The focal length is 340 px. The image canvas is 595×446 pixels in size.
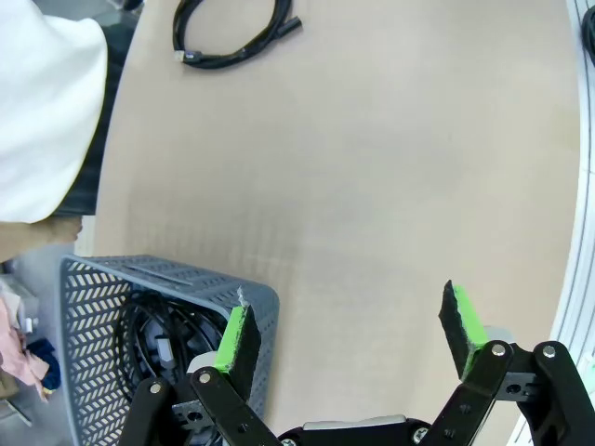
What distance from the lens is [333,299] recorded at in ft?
1.122

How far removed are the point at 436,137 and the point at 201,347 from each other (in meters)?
0.348

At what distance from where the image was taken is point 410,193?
32.0 centimetres

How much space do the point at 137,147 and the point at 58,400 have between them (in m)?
2.485

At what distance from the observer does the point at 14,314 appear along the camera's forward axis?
5.124ft

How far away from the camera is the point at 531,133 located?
11.16 inches

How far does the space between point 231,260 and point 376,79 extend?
252mm

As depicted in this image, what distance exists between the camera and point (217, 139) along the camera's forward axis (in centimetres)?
37.2

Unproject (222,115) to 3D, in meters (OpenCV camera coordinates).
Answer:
(-0.088, -0.131, 0.370)

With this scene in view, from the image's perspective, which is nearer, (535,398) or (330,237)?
(535,398)

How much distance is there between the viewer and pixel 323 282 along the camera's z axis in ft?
1.129

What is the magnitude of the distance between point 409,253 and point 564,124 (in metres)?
0.230

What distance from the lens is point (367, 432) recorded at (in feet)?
0.244

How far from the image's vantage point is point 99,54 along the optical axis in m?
0.368

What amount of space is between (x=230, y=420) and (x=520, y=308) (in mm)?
330

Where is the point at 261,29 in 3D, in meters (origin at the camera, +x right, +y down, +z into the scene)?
(-0.045, -0.239, 0.355)

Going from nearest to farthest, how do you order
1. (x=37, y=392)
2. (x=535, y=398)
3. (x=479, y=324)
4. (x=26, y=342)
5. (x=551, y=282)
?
(x=535, y=398) → (x=479, y=324) → (x=551, y=282) → (x=26, y=342) → (x=37, y=392)

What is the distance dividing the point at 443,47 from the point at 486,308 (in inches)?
10.93

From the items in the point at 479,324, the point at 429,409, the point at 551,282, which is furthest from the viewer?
the point at 429,409

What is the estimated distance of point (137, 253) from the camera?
0.408m

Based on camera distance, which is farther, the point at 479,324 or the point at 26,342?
the point at 26,342

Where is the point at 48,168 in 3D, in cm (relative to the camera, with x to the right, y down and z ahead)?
(-35.8, -8.5, 38.5)

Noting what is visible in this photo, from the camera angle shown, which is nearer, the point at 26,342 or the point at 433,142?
the point at 433,142
